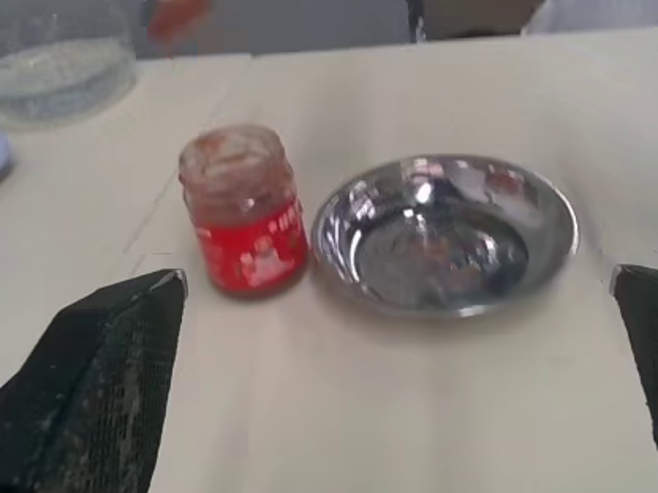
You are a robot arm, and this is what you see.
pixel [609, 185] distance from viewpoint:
371 mm.
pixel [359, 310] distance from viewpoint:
322 mm.
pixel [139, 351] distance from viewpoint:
80 mm.
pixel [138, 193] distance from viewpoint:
447 mm.
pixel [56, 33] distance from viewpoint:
619 mm.
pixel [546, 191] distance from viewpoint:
339 mm.
